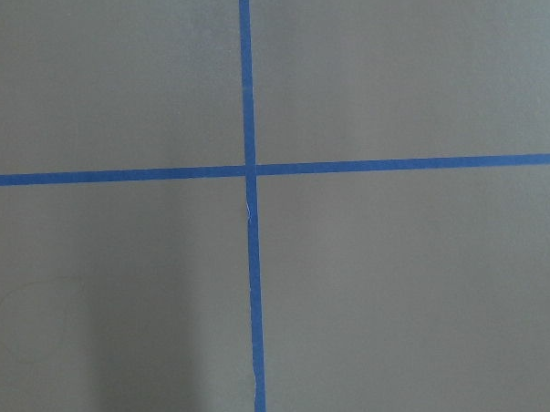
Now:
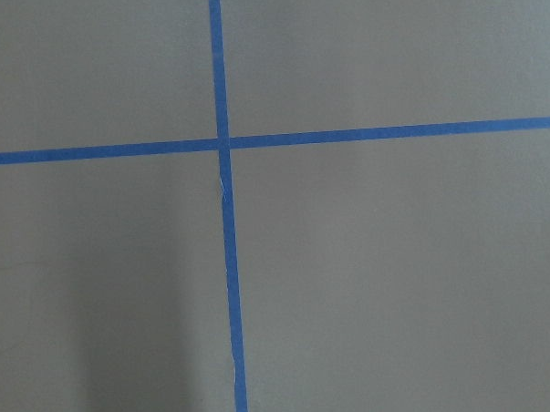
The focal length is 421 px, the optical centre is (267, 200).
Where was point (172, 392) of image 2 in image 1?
[195, 405]
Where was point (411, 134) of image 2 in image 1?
[426, 166]
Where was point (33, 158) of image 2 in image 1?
[73, 179]
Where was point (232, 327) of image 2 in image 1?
[253, 344]
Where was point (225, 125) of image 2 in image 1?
[253, 153]
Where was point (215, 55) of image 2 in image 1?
[245, 88]
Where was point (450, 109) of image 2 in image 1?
[462, 144]
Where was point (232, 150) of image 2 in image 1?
[258, 177]
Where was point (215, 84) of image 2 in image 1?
[244, 115]
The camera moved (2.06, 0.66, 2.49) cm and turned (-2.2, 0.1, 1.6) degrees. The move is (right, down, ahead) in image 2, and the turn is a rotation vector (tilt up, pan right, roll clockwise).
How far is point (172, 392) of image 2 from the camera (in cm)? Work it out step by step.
Match in image 1: (195, 405)
Lens distortion: small
Without the rotation = (195, 405) rotated by (2.2, -0.1, -1.6) degrees = (201, 387)
Shift in x = 201 - 172 = 29 px
Pixels from centre = 201 - 267 = -66 px
Depth = (focal length · move right - pixels from centre · move ahead) / shift = (421 · 2.06 - (-66) · 2.49) / 29 = (867.26 - (-164.34)) / 29 = 1031.6 / 29 = 35.6 cm
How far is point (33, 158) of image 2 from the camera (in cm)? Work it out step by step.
Match in image 1: (73, 179)
Lens distortion: small
Without the rotation = (73, 179) rotated by (2.2, -0.1, -1.6) degrees = (71, 168)
Shift in x = 71 - 33 = 38 px
Pixels from centre = 71 - 267 = -196 px
Depth = (focal length · move right - pixels from centre · move ahead) / shift = (421 · 2.06 - (-196) · 2.49) / 38 = (867.26 - (-488.04)) / 38 = 1355.3 / 38 = 35.7 cm
